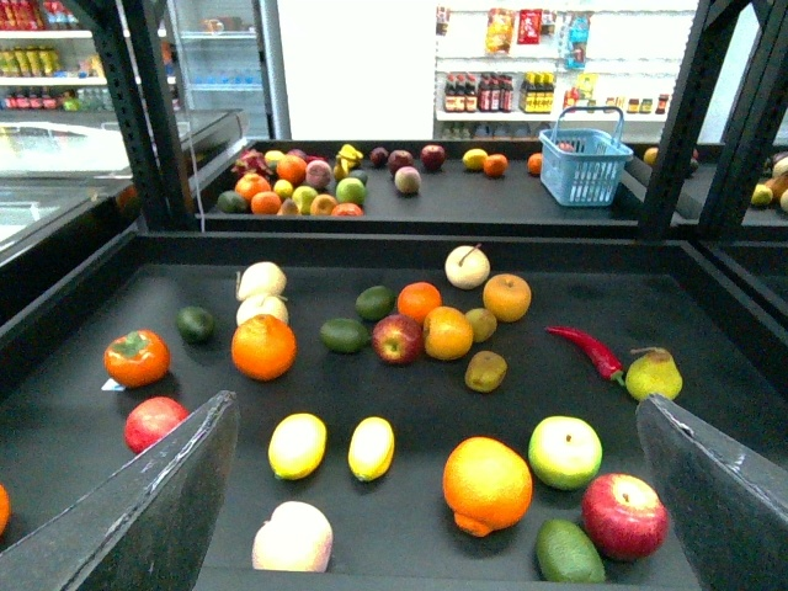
The distance between the lens and the lemon at pixel column 297, row 448 is 22.9 inches.
Depth comparison of the red chilli at pixel column 608, row 366 and the orange at pixel column 488, row 485: the farther is the red chilli.
From the viewpoint of this photo, the green apple at pixel column 564, row 448 is 22.4 inches away.
The lemon at pixel column 297, row 448 is approximately 2.6 inches in width.
